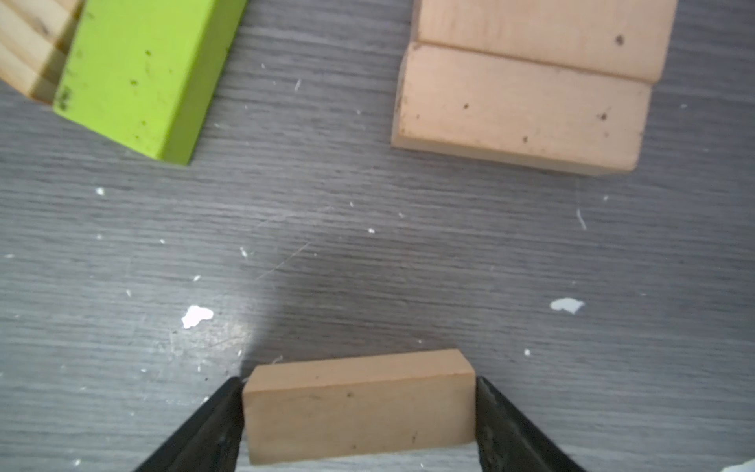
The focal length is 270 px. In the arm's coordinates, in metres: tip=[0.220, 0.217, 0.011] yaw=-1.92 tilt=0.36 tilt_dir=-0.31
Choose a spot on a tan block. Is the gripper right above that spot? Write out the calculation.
Tan block: pixel (396, 402)
Where the gripper would land: (362, 387)
Offset right in the image ~ 0.010 m
Offset up in the image ~ 0.004 m
Image right, in the arm's axes = (cos(yaw), sin(yaw)) = (cos(-1.92), sin(-1.92)) = (-0.342, -0.940)
Image up, in the arm's axes = (-sin(yaw), cos(yaw)) = (0.940, -0.342)
Move = offset right * image right + offset up * image up = 0.010 * (-0.342, -0.940) + 0.004 * (0.940, -0.342) = (0.000, -0.011) m
New position = tip + move = (0.220, 0.217) + (0.000, -0.011) = (0.220, 0.206) m
Length of the move = sqrt(0.000**2 + (-0.011)**2) = 0.011 m
Lined up (within 0.02 m)? 0.011 < 0.02, so yes
